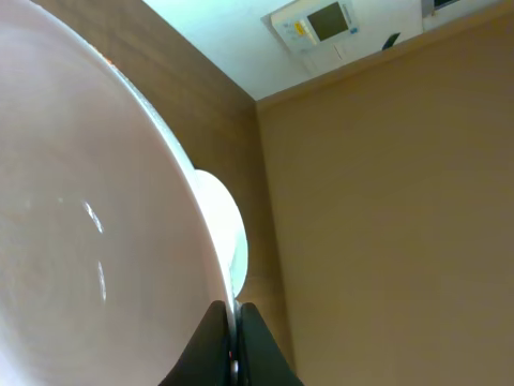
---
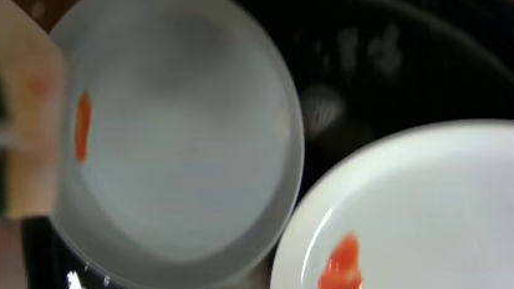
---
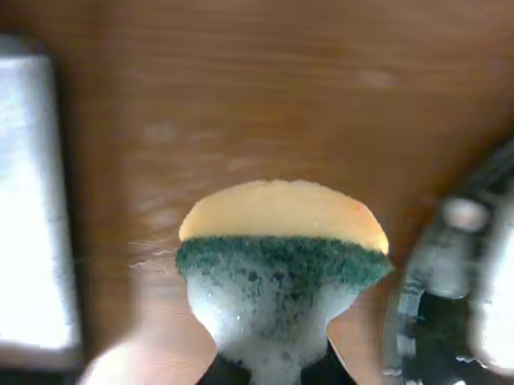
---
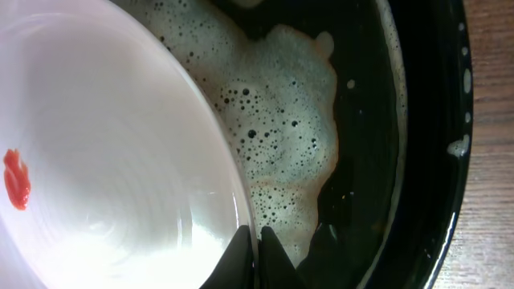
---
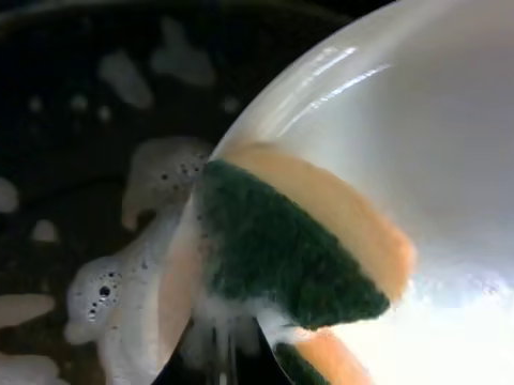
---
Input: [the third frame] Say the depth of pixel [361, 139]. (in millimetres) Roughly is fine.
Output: 237
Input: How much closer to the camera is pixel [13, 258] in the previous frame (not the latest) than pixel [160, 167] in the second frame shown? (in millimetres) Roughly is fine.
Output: 126
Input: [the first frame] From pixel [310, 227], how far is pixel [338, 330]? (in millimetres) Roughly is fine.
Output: 205
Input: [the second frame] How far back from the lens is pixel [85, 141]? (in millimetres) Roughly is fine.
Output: 273
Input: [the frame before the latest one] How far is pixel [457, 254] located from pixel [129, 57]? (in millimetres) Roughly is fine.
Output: 175
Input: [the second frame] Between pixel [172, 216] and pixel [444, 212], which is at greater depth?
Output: pixel [172, 216]
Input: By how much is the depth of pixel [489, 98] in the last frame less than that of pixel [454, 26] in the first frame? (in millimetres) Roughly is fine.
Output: 587
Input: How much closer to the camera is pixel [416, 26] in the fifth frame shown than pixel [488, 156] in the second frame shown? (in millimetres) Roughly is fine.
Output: 83
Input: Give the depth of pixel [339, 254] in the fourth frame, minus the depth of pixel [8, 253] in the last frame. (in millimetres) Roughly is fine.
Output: 23
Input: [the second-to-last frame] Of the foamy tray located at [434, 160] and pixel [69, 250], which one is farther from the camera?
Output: pixel [69, 250]
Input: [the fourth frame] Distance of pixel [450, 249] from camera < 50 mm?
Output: No.
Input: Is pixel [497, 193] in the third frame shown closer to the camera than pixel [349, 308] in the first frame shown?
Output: Yes.
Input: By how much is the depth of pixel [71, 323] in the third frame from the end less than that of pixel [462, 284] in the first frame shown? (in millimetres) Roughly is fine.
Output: 334
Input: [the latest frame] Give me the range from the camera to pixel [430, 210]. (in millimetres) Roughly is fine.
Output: 120
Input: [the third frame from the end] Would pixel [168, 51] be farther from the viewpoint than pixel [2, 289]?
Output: No.
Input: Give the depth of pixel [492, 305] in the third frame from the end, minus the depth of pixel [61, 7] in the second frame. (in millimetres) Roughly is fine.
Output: -55
